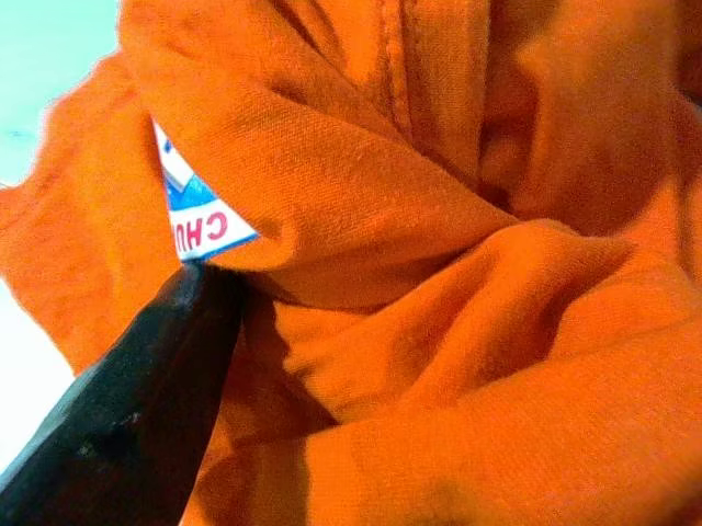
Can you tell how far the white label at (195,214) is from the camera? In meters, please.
It's about 0.086 m away.
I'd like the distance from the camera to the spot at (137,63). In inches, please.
I'd estimate 3.3 in.
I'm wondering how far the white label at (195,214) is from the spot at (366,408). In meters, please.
About 0.049 m.
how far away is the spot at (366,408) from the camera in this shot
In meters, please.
About 0.081 m.
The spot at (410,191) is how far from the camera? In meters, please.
0.072 m.
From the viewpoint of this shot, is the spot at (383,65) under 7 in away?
yes
